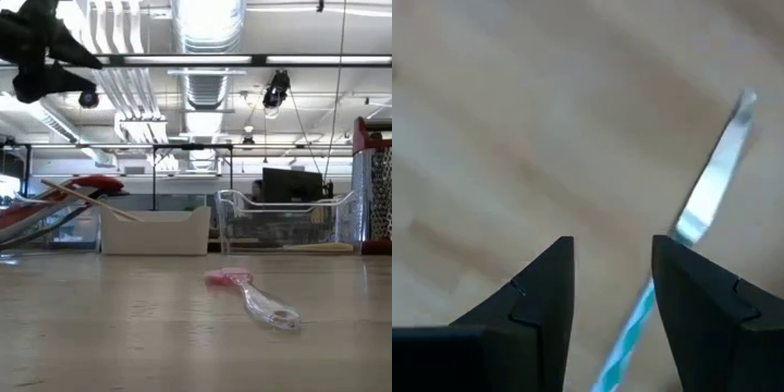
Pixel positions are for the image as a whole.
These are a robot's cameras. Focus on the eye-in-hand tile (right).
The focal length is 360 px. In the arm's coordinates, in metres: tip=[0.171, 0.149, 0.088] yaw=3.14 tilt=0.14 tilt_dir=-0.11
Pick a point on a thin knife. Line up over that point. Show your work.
Thin knife: pixel (708, 196)
Where the gripper would land: (628, 169)
Error right in the image ≈ 0.045 m
Error up in the image ≈ -0.015 m
Image right, in the arm's axes = (cos(yaw), sin(yaw)) = (cos(3.14), sin(3.14)) = (-1.000, 0.002)
Image up, in the arm's axes = (-sin(yaw), cos(yaw)) = (-0.002, -1.000)
Move = error right × image right + error up × image up = 0.045 × (-1.000, 0.002) + (-0.015) × (-0.002, -1.000) = (-0.045, 0.015) m
Goal = tip + move = (0.171, 0.149) + (-0.045, 0.015) = (0.126, 0.164) m
Length of the move = √((-0.045)² + 0.015²) = 0.047 m
Lined up already (within 0.02 m)? 0.047 ≥ 0.02, so no
